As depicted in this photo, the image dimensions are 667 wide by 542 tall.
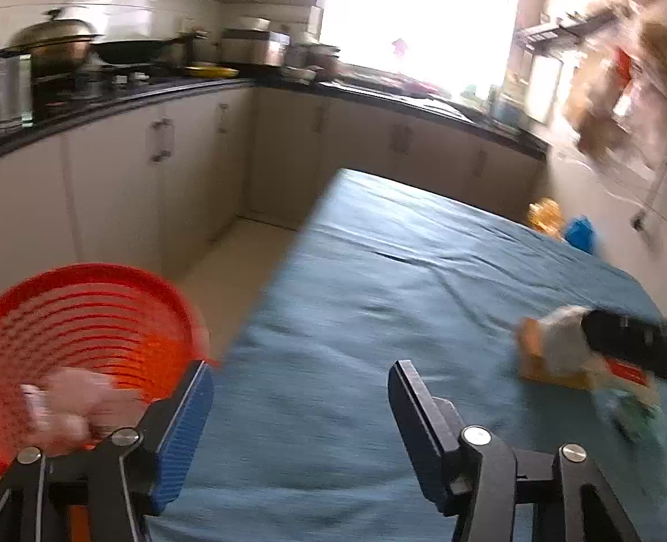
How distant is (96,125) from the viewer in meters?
0.643

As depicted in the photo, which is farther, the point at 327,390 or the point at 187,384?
the point at 327,390

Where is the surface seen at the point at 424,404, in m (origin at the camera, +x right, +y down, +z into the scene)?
(0.025, 0.036, 0.088)

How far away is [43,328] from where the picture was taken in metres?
0.238

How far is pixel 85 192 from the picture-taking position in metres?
0.686

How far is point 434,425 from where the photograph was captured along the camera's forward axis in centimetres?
8.0

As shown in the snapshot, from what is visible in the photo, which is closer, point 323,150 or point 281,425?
point 281,425

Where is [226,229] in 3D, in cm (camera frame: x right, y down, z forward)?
(-53.8, -21.2, 170.7)

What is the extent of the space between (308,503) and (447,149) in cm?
160.5

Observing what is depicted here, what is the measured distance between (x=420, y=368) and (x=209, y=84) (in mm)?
1236

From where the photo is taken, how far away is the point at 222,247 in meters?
1.615

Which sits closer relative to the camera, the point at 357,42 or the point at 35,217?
the point at 35,217

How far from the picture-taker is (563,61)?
1.182 m

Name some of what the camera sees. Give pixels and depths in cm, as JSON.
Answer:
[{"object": "bench", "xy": [361, 307], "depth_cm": 30.2}]

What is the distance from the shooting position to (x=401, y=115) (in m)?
1.475

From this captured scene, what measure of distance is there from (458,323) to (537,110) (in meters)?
1.741

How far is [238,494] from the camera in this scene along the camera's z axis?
148 millimetres

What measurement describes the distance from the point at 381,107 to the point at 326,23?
871 mm
